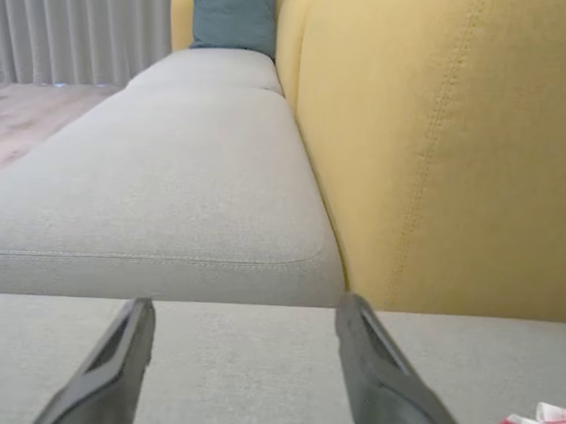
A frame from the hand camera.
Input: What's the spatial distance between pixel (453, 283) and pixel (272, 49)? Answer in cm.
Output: Estimated: 230.3 centimeters.
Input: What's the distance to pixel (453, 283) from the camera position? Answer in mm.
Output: Looks like 489 millimeters.
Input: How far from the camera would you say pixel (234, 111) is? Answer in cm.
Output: Approximately 111.1 centimeters.
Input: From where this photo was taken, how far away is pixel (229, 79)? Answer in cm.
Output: That's 159.5 centimeters.
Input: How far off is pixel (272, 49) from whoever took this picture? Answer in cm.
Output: It's 257.5 centimeters away.
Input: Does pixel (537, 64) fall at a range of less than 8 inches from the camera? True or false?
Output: False
